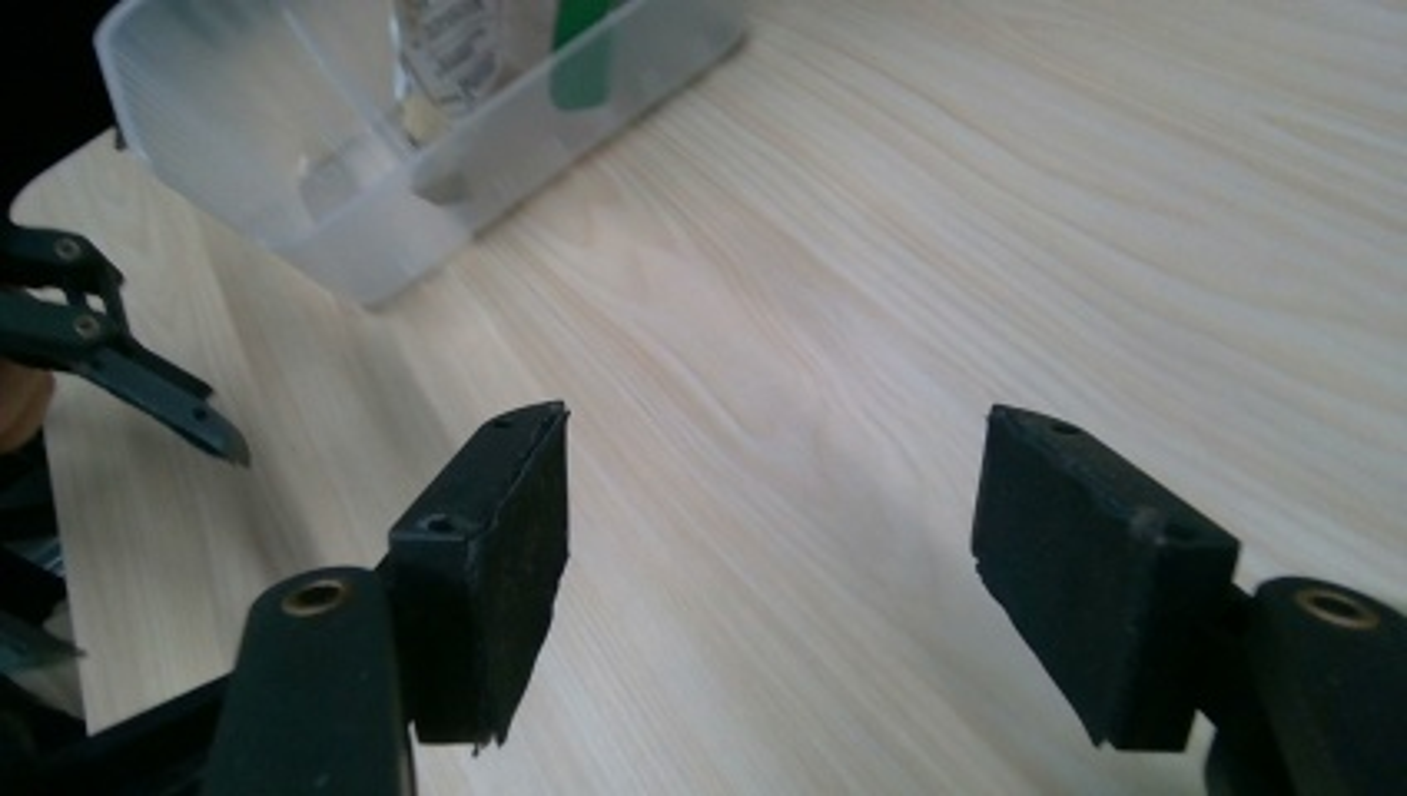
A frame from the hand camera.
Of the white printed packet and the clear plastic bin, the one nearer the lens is the white printed packet.
